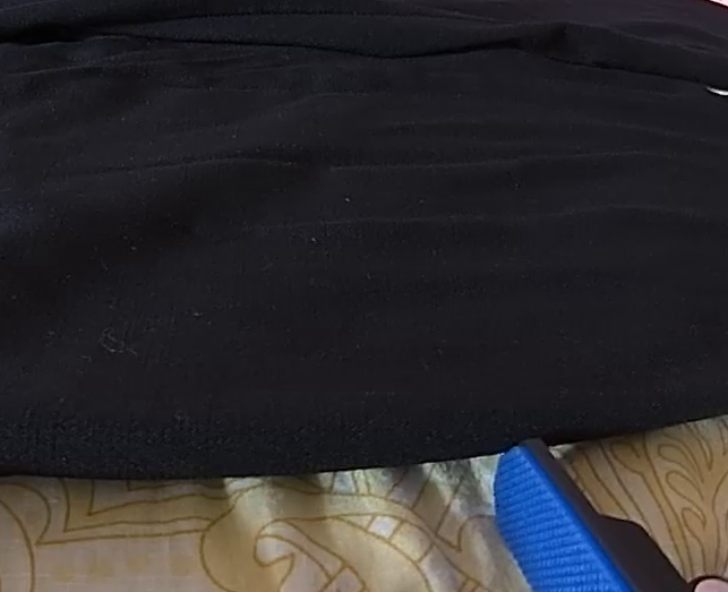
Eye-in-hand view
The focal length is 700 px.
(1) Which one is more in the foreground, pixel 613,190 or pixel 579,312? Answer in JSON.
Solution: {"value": "pixel 579,312"}
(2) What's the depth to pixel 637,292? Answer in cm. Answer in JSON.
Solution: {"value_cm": 16.6}
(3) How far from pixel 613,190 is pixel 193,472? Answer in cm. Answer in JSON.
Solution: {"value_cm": 15.4}
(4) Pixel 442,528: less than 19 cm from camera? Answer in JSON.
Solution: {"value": true}
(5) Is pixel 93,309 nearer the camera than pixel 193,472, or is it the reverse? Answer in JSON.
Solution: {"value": "pixel 193,472"}
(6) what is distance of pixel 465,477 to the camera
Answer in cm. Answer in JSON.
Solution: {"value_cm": 12.2}
